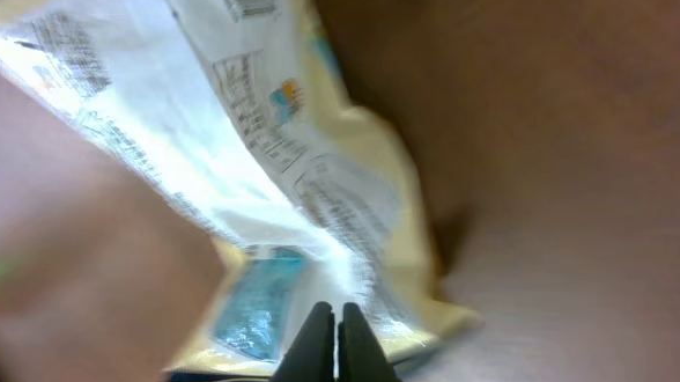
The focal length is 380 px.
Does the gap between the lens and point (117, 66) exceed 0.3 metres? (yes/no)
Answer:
No.
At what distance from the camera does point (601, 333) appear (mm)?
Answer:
About 158 millimetres.
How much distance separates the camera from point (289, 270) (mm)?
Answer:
About 179 millimetres from the camera.
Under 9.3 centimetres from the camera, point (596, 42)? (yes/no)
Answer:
No.
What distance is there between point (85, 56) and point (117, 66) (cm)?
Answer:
Close to 1.2 centimetres.
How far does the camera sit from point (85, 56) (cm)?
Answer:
Estimated at 13.4 centimetres.
